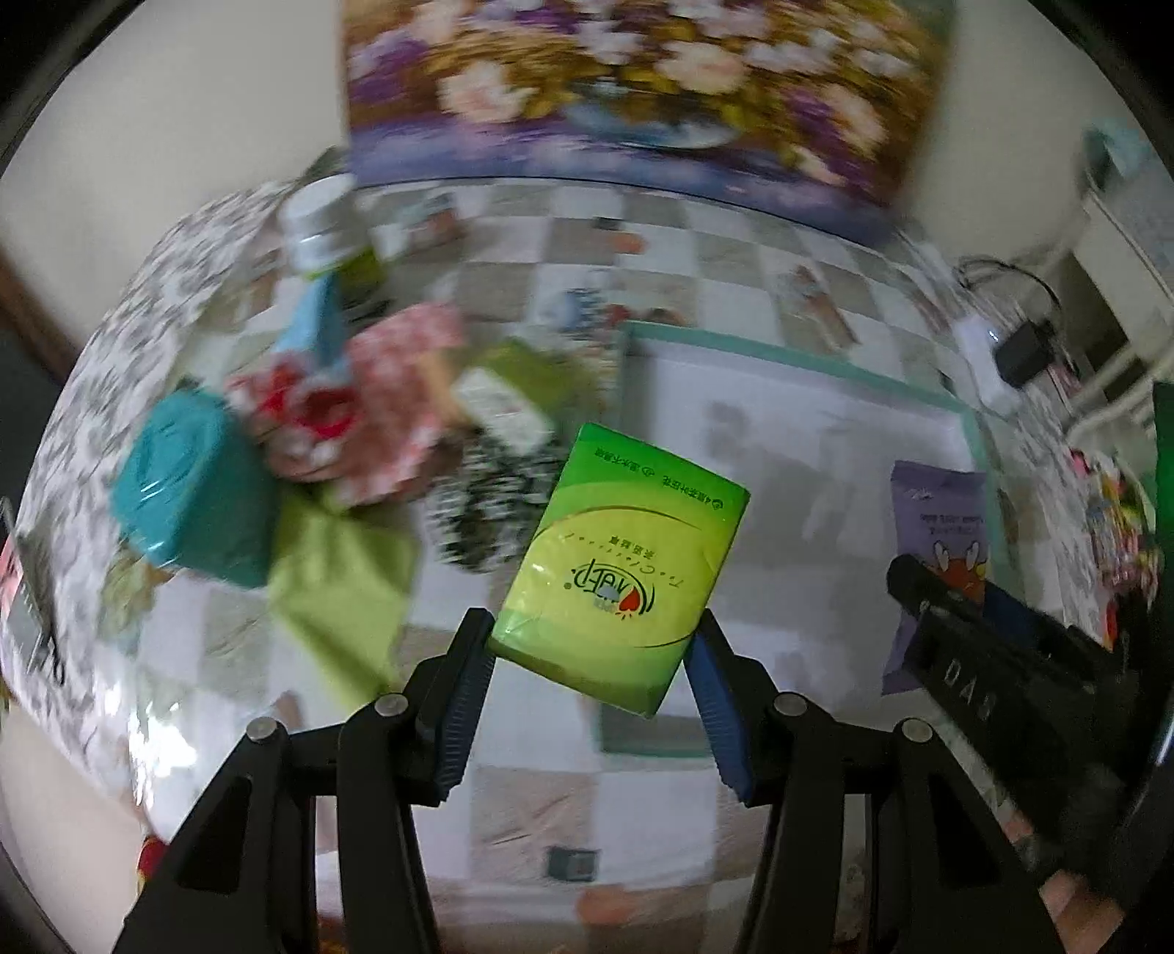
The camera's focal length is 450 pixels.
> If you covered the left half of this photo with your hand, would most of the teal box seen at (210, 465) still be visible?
No.
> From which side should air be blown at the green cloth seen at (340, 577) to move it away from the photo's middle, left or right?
Right.
